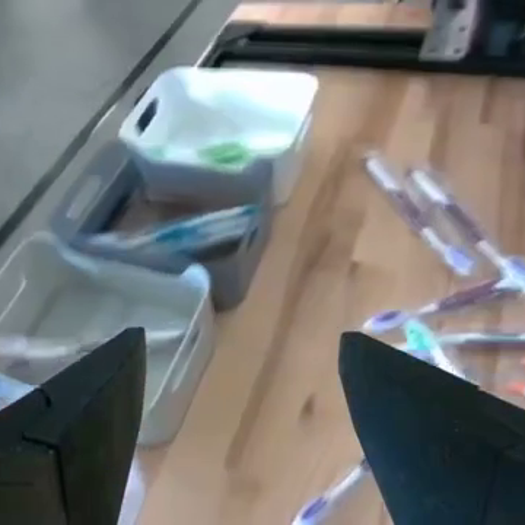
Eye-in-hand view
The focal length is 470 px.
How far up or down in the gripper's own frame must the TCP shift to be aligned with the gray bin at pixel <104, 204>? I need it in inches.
Move the gripper 2.3in down.
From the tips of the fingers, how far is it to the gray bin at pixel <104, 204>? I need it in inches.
approx 17.5in
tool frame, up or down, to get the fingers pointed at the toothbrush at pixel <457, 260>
Go down.
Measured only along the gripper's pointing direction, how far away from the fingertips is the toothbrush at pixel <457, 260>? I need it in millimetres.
Looks like 338mm.
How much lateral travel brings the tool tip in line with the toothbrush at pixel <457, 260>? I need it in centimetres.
Around 23.9cm right.
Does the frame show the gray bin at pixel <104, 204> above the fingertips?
Yes.
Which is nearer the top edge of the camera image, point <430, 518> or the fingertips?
The fingertips are closer to the top edge than point <430, 518>.
